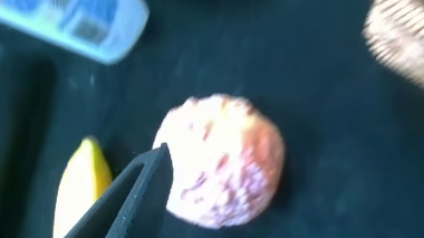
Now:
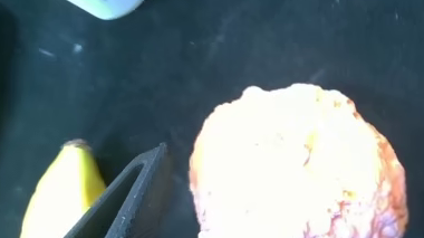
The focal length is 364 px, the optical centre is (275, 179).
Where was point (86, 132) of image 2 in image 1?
[96, 132]
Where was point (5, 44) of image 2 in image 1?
[48, 80]
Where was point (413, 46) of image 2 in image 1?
[293, 71]
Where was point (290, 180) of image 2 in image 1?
[197, 146]
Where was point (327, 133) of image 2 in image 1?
[220, 122]
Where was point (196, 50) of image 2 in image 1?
[163, 79]
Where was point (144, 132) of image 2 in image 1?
[132, 131]
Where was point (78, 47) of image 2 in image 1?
[92, 80]
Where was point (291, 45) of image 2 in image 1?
[220, 73]
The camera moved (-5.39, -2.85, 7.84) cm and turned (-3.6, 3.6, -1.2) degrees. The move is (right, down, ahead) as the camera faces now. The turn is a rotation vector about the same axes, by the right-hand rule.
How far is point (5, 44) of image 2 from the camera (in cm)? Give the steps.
Match in image 1: (48, 80)
Lens distortion: too large to triangulate
Estimated depth ≈ 15.6 cm
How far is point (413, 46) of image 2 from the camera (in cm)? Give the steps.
Match in image 1: (293, 71)
Lens distortion: small
Corrected for the turn = (293, 71) rotated by (3.6, -3.6, 1.2) degrees = (273, 46)
Shift in x = 273 - 413 = -140 px
Pixels from centre = 273 - 275 = -2 px
Depth = (focal length × move right - pixels from centre × move ahead) / shift = (364 × (-5.39) - (-2) × 7.84) / (-140) = (-1961.96 - (-15.68)) / (-140) = -1946.28 / (-140) = 13.9 cm
